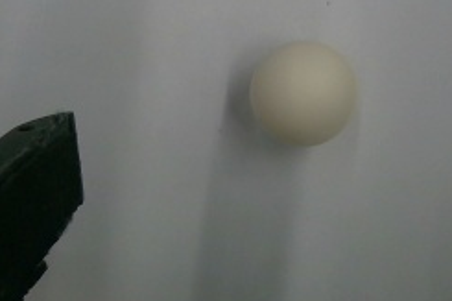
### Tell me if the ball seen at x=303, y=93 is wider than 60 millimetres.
no

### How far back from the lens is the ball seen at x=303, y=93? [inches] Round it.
approximately 6 inches

